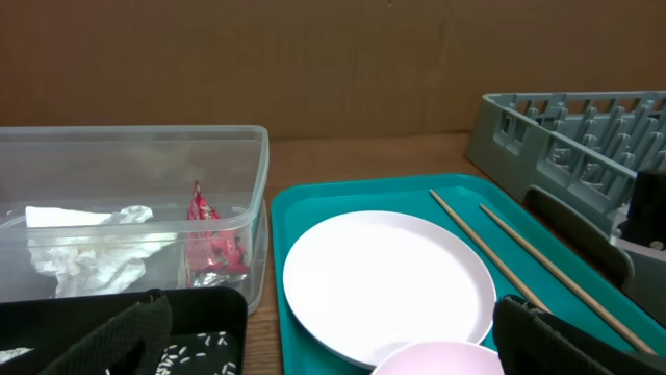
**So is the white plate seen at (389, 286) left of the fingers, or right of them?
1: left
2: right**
2: right

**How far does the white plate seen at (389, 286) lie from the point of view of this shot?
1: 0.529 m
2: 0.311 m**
2: 0.311 m

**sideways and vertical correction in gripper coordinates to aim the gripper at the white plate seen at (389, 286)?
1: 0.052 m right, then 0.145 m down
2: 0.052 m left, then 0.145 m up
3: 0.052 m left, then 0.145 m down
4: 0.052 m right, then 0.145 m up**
1: 0.052 m right, then 0.145 m down

